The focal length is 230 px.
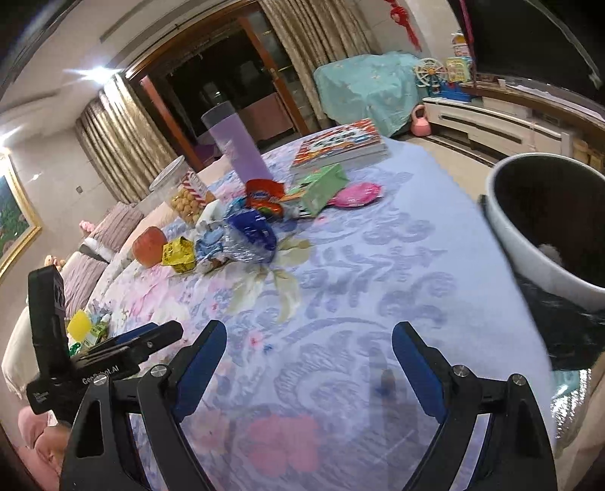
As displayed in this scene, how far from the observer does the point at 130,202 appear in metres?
2.314

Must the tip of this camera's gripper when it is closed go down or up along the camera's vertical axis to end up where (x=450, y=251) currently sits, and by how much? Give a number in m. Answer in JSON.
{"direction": "up", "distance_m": 0.042}

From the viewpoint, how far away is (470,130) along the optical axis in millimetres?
1006

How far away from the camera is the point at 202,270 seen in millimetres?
292

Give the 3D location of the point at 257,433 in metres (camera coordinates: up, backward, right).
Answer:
(-0.116, -0.120, -0.033)

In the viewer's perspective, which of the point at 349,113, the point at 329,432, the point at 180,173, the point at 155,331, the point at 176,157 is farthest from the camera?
the point at 176,157

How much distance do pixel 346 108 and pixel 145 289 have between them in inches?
77.32

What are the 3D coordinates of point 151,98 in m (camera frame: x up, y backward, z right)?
(1.927, -1.786, -1.862)

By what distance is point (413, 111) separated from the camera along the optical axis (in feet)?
4.552

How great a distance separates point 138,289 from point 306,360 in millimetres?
416

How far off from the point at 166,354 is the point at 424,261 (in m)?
0.277

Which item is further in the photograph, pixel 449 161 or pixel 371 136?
pixel 449 161

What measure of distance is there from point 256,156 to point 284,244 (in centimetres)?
26.2

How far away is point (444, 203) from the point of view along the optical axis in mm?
190

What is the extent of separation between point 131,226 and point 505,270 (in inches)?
108.01

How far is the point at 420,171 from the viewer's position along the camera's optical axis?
0.832 ft

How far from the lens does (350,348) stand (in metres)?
0.143

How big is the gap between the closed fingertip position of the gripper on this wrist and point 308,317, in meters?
0.048

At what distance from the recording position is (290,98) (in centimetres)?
219.8

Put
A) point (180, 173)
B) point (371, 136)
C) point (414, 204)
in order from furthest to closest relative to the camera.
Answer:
point (180, 173), point (371, 136), point (414, 204)

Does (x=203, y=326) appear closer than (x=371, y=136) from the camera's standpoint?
Yes

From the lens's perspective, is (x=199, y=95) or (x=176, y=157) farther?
(x=199, y=95)

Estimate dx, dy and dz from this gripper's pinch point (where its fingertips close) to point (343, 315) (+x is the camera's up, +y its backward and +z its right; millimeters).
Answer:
(-4, -35, 25)

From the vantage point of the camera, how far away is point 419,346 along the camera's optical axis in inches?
3.35

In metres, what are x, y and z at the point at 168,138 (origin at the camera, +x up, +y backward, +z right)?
(1.497, -2.201, -1.714)

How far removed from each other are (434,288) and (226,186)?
0.604 meters

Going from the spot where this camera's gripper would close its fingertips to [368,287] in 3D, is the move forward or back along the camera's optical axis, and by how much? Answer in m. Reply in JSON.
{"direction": "forward", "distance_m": 0.041}
